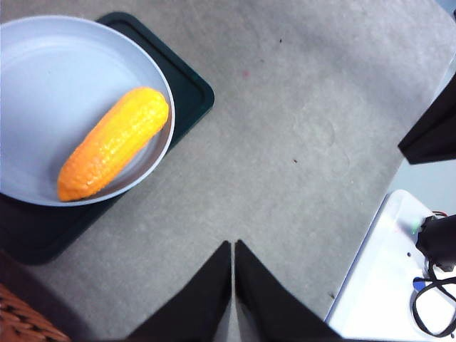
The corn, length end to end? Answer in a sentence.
At its longest, the corn measures roughly 13.5 centimetres.

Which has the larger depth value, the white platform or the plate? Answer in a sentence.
Depth comparison of the white platform and the plate: the farther is the white platform.

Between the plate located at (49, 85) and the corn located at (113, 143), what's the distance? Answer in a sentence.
The real-world distance between the plate and the corn is approximately 11.2 centimetres.

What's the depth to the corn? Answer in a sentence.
By my estimate, the corn is 29.2 centimetres from the camera.

